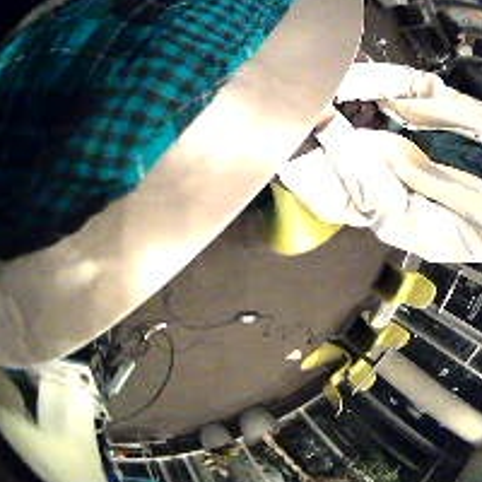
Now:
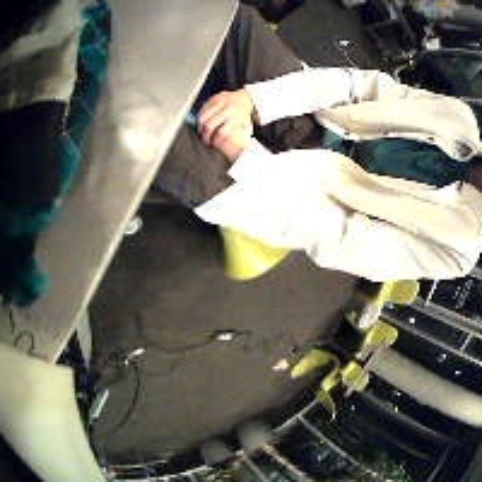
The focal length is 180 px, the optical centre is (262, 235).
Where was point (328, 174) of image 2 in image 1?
[395, 155]
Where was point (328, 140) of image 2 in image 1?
[392, 127]
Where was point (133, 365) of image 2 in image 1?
[154, 339]
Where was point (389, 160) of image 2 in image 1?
[443, 150]
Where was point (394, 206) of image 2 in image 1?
[448, 190]
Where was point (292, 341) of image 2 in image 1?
[308, 331]
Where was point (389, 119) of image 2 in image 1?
[443, 115]
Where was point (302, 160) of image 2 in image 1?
[374, 139]
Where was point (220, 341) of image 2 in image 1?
[242, 322]
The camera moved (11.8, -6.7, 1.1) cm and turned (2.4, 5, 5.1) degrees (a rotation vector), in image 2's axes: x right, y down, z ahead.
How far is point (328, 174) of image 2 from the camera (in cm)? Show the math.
Match in image 1: (395, 155)
Lens distortion: too large to triangulate
Estimated depth ≈ 35.4 cm
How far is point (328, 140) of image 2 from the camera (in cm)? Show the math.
Match in image 1: (392, 127)
Lens distortion: too large to triangulate
Estimated depth ≈ 37.7 cm
